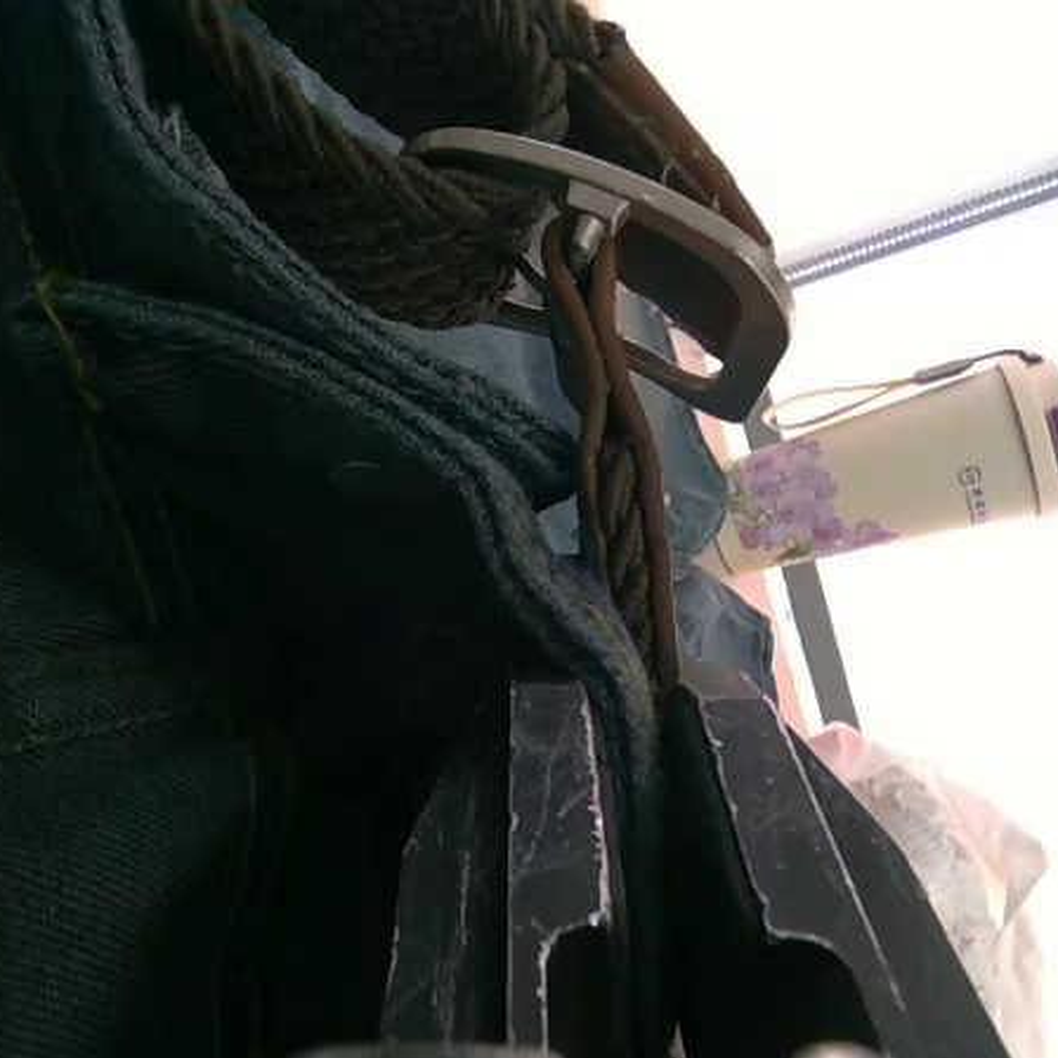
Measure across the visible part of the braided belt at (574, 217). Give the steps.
Physical size ≈ 4.3 cm
Edges: (444, 327), (688, 121)
Size in the image = √((688 - 444)² + (327 - 121)²) = 319 px
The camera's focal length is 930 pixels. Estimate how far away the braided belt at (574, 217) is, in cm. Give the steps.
Distance from the camera = focal length · physical size / size in the image = 930 · 4.3 / 319 = 12.5 cm
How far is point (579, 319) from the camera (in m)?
0.104
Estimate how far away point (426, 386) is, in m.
0.088
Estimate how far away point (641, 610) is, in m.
0.090
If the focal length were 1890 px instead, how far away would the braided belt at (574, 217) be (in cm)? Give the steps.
Distance from the camera = focal length · physical size / size in the image = 1890 · 4.3 / 319 = 25.5 cm
